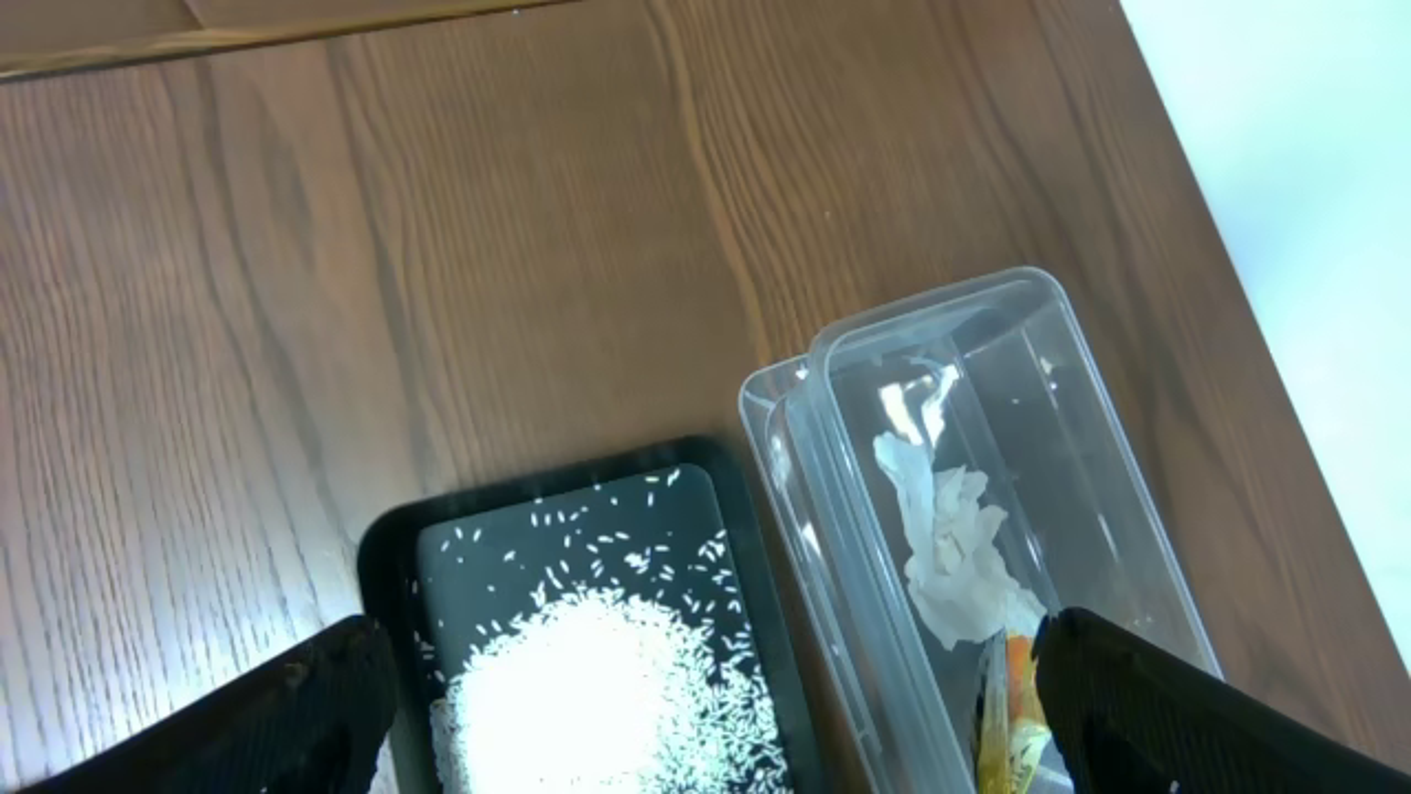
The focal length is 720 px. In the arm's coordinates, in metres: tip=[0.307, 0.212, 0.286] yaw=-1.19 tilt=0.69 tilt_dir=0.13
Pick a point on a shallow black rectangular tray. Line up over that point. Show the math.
Shallow black rectangular tray: at (400, 550)
Where the gripper would land: (591, 574)
Error right in the image ≈ -0.097 m
Error up in the image ≈ 0.012 m
Image right, in the arm's axes = (cos(yaw), sin(yaw)) = (cos(-1.19), sin(-1.19)) = (0.372, -0.928)
Image up, in the arm's axes = (-sin(yaw), cos(yaw)) = (0.928, 0.372)
Move = error right × image right + error up × image up = -0.097 × (0.372, -0.928) + 0.012 × (0.928, 0.372) = (-0.025, 0.094) m
Goal = tip + move = (0.307, 0.212) + (-0.025, 0.094) = (0.282, 0.306) m
Length of the move = √((-0.025)² + 0.094²) = 0.097 m
Lined up before moving (within 0.02 m)? 0.097 ≥ 0.02, so no
